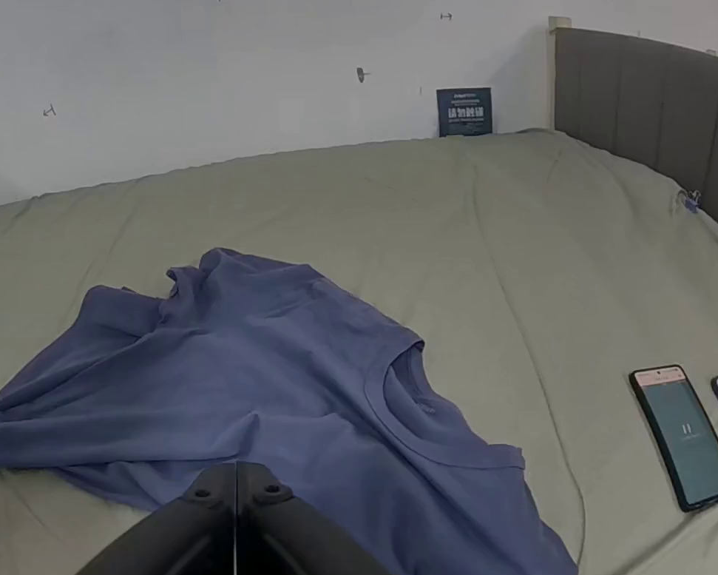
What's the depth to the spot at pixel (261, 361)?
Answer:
Maybe 0.419 meters.
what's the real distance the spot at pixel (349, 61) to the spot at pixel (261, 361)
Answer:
Around 0.984 meters, point to point.
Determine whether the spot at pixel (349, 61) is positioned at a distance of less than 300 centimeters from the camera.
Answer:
Yes
